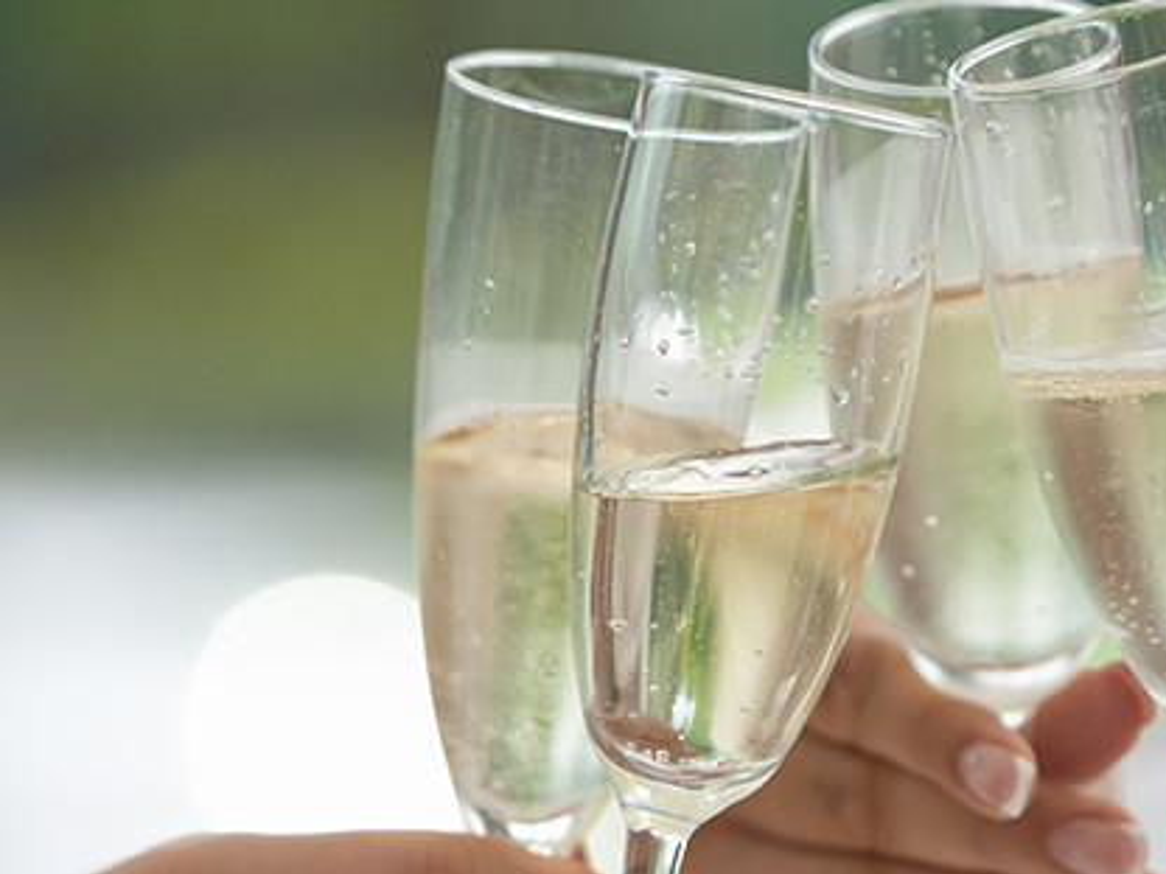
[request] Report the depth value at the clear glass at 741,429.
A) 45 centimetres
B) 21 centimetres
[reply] A) 45 centimetres
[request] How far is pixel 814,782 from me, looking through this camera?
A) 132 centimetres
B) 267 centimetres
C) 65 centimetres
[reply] C) 65 centimetres
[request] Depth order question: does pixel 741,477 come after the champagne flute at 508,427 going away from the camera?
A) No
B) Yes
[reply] A) No
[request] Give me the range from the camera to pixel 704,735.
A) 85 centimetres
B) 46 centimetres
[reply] B) 46 centimetres
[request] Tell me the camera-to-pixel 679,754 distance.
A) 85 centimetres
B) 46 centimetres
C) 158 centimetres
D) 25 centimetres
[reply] B) 46 centimetres
